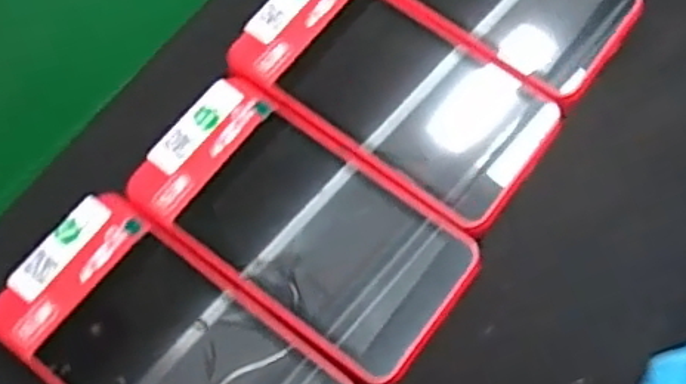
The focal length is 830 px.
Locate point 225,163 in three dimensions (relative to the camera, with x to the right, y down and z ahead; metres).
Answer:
(-0.043, -0.010, 0.304)

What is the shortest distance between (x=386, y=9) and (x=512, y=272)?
0.113 meters

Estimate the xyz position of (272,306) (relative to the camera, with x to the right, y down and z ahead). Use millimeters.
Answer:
(-24, 39, 284)

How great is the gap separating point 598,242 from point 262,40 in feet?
0.484

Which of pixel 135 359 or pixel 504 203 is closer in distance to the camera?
pixel 504 203

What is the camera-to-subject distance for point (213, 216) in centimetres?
29.6

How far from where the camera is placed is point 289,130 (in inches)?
12.26

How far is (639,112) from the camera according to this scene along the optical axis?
1.057 feet

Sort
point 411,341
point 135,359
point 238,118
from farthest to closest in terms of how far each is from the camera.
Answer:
point 135,359, point 238,118, point 411,341

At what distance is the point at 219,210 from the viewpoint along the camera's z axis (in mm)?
297

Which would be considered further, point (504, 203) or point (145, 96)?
point (145, 96)

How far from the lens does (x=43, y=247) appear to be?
0.957ft

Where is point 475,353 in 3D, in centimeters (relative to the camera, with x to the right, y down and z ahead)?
(4.7, 5.7, 29.4)

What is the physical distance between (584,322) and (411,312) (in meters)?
0.064

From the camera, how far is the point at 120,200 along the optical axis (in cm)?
29.8

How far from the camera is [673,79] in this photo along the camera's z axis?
1.083 feet

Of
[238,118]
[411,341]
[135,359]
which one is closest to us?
[411,341]

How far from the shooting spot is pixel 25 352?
0.275 m

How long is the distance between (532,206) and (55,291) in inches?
6.79

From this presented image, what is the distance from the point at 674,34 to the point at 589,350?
0.137 m

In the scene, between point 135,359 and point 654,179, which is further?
point 135,359

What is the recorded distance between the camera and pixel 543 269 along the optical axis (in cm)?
30.3

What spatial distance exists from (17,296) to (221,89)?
0.336 feet
